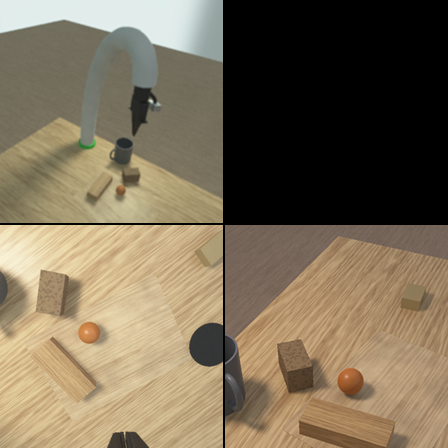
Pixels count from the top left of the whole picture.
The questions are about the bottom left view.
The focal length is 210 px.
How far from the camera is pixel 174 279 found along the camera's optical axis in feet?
1.39

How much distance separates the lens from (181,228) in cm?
40.7

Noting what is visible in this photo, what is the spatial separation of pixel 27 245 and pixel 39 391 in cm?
29.0

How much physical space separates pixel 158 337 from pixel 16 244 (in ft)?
1.08

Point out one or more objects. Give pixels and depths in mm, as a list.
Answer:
- block [64,369]: 406 mm
- coaster [210,344]: 451 mm
- box [51,293]: 362 mm
- ball [89,332]: 385 mm

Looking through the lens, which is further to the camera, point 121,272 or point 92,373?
point 92,373

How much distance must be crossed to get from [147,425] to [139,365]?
146 millimetres

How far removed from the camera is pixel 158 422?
479 millimetres

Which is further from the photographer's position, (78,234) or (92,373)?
(92,373)

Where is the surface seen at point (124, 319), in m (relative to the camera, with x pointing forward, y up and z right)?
(0.429, 0.034, 0.026)

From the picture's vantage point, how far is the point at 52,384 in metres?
0.44

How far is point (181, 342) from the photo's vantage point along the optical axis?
0.45 metres

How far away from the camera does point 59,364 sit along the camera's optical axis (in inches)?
15.90

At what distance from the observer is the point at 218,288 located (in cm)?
43.4

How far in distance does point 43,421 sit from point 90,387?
0.14 meters

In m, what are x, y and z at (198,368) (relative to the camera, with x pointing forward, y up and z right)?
(0.464, -0.072, 0.195)

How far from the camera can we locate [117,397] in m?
0.46
